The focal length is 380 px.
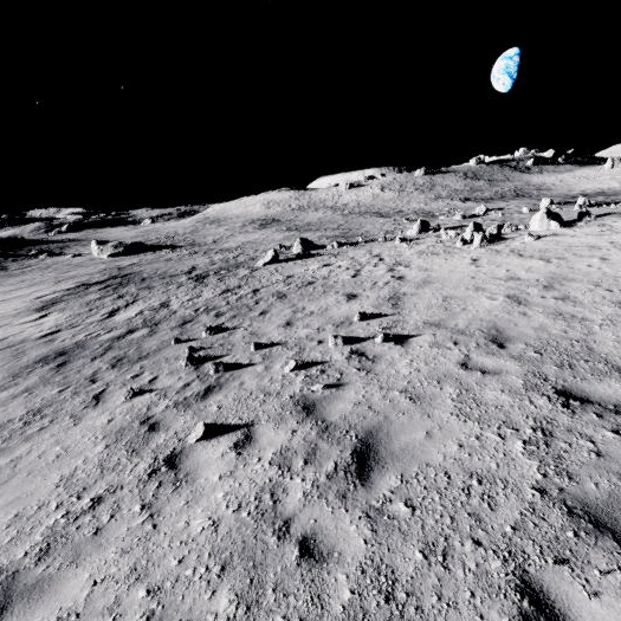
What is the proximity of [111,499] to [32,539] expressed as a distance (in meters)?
0.84

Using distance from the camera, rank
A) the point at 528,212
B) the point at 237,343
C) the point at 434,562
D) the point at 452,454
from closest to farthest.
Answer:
1. the point at 434,562
2. the point at 452,454
3. the point at 237,343
4. the point at 528,212

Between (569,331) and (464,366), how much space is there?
240cm

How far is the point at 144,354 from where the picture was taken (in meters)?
11.4

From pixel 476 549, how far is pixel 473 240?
18.8 metres

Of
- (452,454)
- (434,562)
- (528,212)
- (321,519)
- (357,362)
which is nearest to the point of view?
(434,562)

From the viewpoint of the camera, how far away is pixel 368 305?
11709mm

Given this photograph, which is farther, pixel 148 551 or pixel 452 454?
pixel 452 454

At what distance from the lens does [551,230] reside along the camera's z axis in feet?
58.3

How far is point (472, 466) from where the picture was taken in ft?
14.3

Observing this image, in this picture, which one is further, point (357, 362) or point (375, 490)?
point (357, 362)

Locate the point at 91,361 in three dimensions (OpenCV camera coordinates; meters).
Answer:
(-6.39, 1.47, 11.73)

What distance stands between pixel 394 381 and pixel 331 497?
2738 mm

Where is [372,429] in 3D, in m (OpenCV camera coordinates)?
(0.90, 1.71, 5.44)

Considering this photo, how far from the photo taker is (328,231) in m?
48.7

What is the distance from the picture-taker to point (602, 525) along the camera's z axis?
3.34m

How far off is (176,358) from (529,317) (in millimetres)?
8760

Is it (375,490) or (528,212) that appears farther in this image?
(528,212)

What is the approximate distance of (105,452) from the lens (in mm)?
6417

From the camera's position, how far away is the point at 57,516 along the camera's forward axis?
5.13 meters

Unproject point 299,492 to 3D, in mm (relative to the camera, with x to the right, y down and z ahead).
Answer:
(-106, 2144, 4569)

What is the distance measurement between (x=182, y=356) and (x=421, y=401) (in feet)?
22.7

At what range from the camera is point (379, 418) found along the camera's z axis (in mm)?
5684
